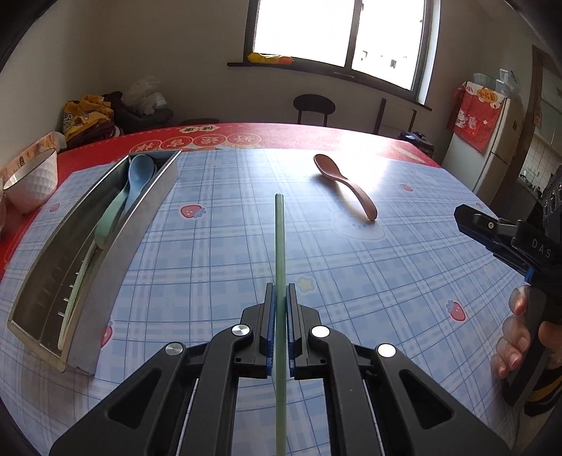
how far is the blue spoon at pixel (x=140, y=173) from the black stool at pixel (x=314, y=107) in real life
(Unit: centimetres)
113.4 centimetres
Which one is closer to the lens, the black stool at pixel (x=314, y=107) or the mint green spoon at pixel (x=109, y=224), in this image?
the mint green spoon
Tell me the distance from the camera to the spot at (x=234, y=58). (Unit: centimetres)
87.1 centimetres
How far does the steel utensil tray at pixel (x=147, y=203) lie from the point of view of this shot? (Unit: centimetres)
18.6 centimetres
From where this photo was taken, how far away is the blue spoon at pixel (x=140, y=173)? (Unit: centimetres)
23.1 centimetres
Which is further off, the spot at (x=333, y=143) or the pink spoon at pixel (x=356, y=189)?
the spot at (x=333, y=143)
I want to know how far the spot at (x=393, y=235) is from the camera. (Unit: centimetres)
23.0 centimetres
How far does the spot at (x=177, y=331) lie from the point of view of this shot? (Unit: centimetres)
12.7 centimetres
